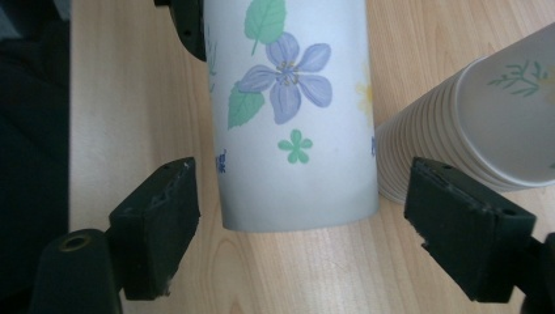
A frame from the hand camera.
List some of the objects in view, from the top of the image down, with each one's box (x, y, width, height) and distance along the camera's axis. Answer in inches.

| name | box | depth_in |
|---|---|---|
| white floral paper cup | [204, 0, 174, 232] | 3.1 |
| white floral paper cup | [452, 24, 103, 166] | 4.7 |

